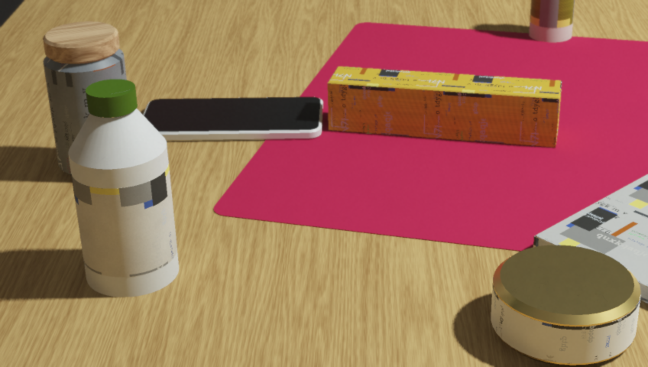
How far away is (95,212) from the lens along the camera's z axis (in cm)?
68.0

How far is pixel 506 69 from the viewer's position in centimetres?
103.8

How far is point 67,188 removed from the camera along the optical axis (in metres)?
0.843

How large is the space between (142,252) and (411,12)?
589mm

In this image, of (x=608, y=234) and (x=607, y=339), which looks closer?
(x=607, y=339)

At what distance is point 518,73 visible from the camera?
102.9 centimetres

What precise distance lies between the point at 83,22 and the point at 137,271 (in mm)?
242

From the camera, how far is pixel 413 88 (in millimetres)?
889

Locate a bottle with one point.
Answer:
[123,195]

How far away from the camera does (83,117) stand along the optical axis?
82.4 centimetres

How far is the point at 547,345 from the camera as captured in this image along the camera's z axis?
0.621 meters

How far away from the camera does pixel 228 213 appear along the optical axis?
799mm

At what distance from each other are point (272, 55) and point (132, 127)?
1.420 ft

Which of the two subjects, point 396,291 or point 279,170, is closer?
point 396,291

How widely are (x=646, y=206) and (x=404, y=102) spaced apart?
0.721 feet

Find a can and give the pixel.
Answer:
(565, 305)

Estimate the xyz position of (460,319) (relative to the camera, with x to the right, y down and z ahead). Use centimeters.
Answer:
(8.3, 8.3, 67.3)

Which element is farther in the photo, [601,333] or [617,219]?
[617,219]

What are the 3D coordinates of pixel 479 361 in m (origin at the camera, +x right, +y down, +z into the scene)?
(0.089, 0.102, 0.635)
